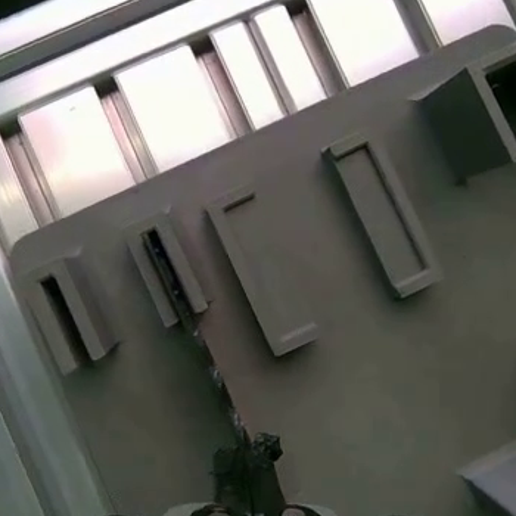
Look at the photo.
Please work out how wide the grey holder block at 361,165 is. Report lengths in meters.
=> 0.018 meters
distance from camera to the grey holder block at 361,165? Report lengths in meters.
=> Close to 0.204 meters.
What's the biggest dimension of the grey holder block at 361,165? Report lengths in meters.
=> It comes to about 0.057 meters.
